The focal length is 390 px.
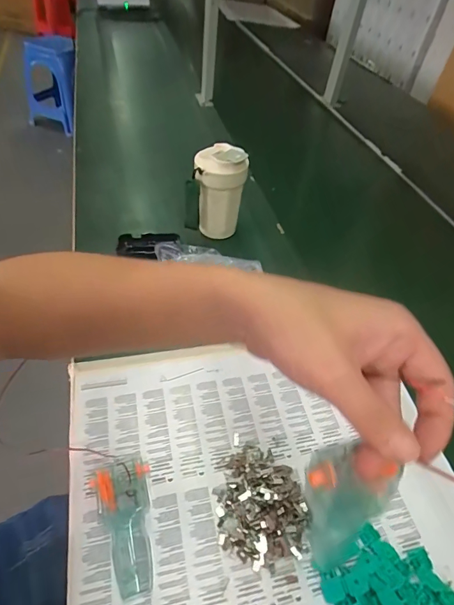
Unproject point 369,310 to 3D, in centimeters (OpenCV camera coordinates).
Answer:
(7.7, 0.5, 20.8)

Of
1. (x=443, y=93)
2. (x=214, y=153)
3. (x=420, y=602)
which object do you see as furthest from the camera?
(x=443, y=93)

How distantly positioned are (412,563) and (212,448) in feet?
0.760

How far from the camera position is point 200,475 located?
43.2 cm

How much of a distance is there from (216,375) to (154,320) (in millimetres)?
262

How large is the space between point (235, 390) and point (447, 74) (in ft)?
5.395

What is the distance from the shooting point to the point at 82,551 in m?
0.374

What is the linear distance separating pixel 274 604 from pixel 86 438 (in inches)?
10.21

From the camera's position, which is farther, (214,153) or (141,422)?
(214,153)

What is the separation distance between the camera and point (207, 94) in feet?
4.094

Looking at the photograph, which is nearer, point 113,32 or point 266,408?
point 266,408

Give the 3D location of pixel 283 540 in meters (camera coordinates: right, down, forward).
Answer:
(0.057, 0.243, 0.392)

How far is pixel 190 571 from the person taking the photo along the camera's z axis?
1.217 ft

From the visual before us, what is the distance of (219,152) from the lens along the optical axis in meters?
0.664

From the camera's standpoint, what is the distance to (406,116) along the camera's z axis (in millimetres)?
1465

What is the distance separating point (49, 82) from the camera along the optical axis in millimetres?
2166

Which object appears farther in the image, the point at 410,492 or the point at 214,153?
the point at 214,153

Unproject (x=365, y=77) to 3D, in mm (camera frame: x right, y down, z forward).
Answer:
(492, -800, 1375)

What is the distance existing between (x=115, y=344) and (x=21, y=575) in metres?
0.324

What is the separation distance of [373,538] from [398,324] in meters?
0.304

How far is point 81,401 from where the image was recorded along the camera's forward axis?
47.8 centimetres

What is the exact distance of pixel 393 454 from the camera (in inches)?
8.09

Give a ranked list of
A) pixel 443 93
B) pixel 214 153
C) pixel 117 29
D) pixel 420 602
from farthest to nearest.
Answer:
pixel 117 29, pixel 443 93, pixel 214 153, pixel 420 602
